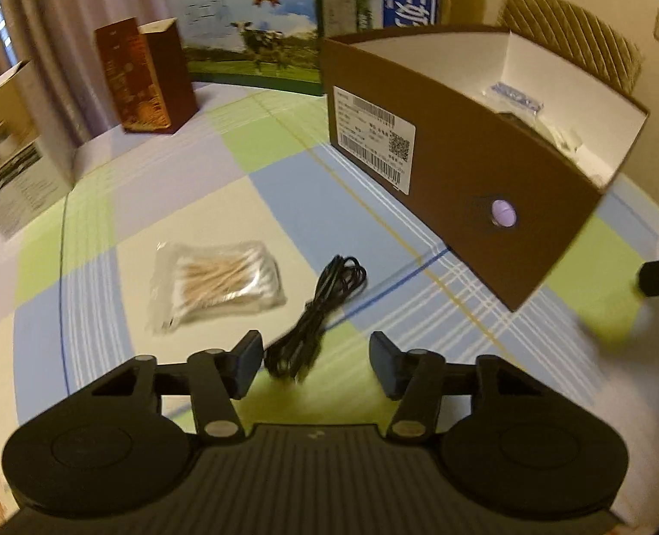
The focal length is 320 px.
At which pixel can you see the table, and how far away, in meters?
[160, 193], 0.292 meters

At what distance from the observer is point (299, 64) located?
0.363 metres

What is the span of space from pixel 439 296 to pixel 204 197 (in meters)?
0.225

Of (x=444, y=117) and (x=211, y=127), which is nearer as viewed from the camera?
(x=444, y=117)

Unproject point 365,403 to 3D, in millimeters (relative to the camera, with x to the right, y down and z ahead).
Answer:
(22, 82, 181)

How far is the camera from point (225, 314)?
0.704 ft

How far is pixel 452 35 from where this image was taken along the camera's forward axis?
0.289m

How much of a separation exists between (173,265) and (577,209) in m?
0.262

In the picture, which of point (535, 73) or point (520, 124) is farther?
point (535, 73)

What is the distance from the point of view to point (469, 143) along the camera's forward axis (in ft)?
0.563

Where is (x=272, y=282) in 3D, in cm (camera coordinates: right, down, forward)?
(-3.8, 1.0, 21.1)

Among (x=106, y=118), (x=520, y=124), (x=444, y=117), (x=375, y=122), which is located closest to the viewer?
(x=444, y=117)

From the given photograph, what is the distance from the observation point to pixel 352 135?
0.276 m

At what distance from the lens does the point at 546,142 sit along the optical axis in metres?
0.257

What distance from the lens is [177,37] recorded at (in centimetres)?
28.9

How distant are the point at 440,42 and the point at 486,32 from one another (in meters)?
0.106

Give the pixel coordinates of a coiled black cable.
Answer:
[319,312]

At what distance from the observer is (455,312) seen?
21.2cm

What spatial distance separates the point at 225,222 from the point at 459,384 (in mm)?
230
